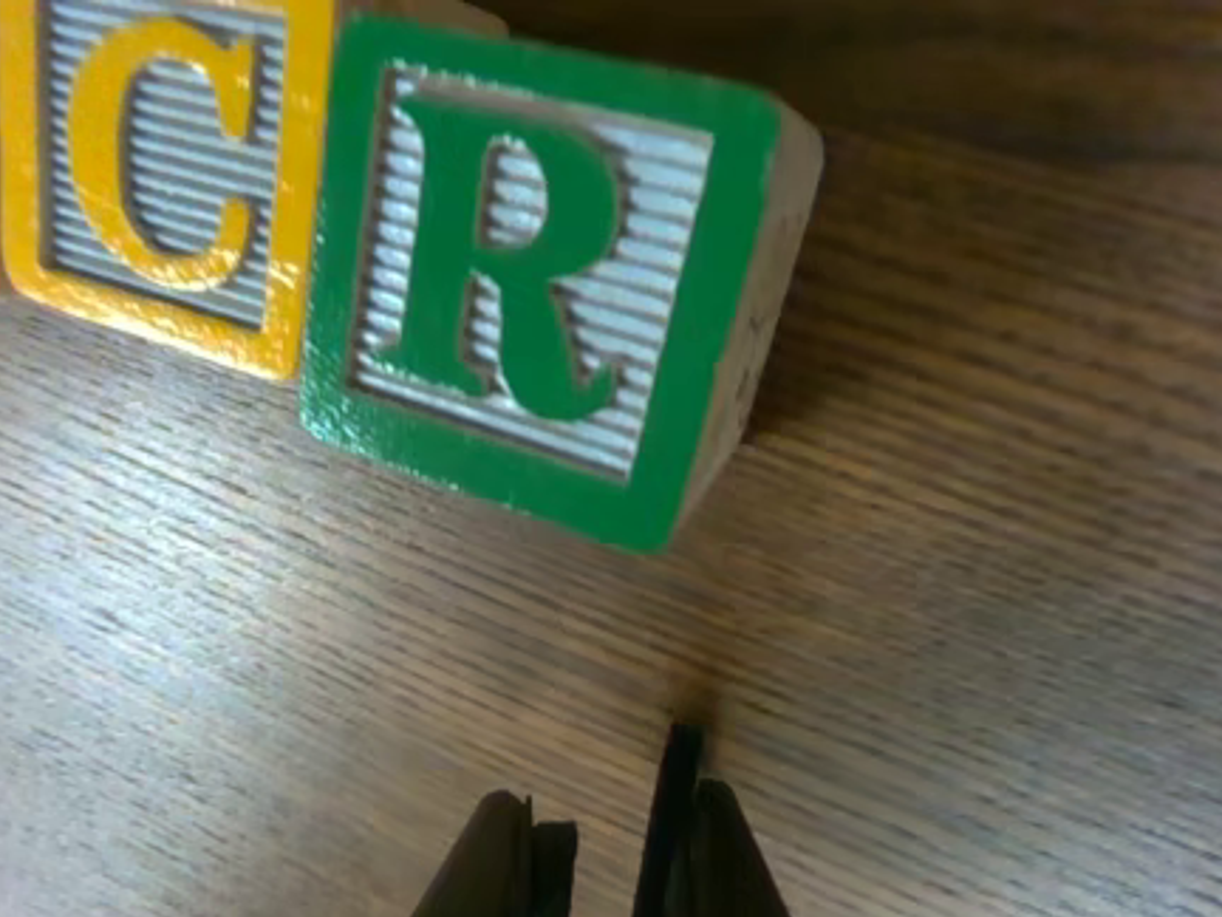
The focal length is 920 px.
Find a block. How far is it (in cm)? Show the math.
Location: (564, 213)
Edges: (482, 497), (592, 57)
Size in the image = √((592 − 482)² + (497 − 57)²) = 454 px
Actual size ≈ 3.0 cm
Depth = focal length × actual size ÷ size in the image = 920 × 3.0 ÷ 454 = 6.1 cm
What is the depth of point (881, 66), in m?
0.076
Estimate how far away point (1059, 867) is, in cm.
9.2
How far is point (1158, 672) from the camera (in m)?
0.083
